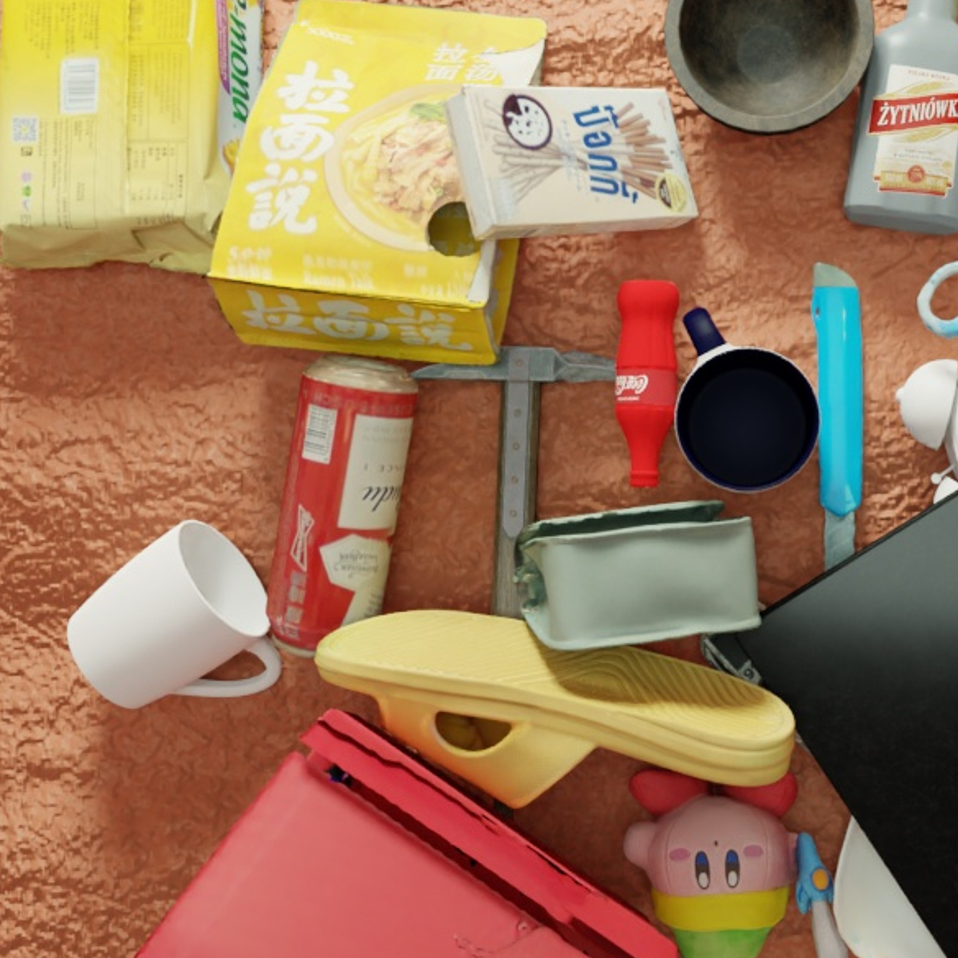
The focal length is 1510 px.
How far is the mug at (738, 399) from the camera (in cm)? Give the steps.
Edge pixels: (704, 308), (705, 480)
Physical span ≈ 9.8 cm
Span in the image = √((705 - 704)² + (480 - 308)²) = 172 px
Depth = focal length × physical span / span in the image = 1510 × 9.8 / 172 = 86.0 cm
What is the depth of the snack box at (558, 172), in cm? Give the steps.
Edge pixels: (457, 165), (682, 151)
Physical span ≈ 13.0 cm
Span in the image = √((682 - 457)² + (165 - 151)²) = 225 px
Depth = focal length × physical span / span in the image = 1510 × 13.0 / 225 = 87.2 cm
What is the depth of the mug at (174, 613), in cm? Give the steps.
Edge pixels: (66, 623), (269, 621)
Physical span ≈ 11.9 cm
Span in the image = √((269 - 66)² + (623 - 621)²) = 203 px
Depth = focal length × physical span / span in the image = 1510 × 11.9 / 203 = 88.5 cm
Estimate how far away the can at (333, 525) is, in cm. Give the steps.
Edge pixels: (357, 357), (308, 657)
Physical span ≈ 17.6 cm
Span in the image = √((357 - 308)² + (657 - 357)²) = 304 px
Depth = focal length × physical span / span in the image = 1510 × 17.6 / 304 = 87.4 cm
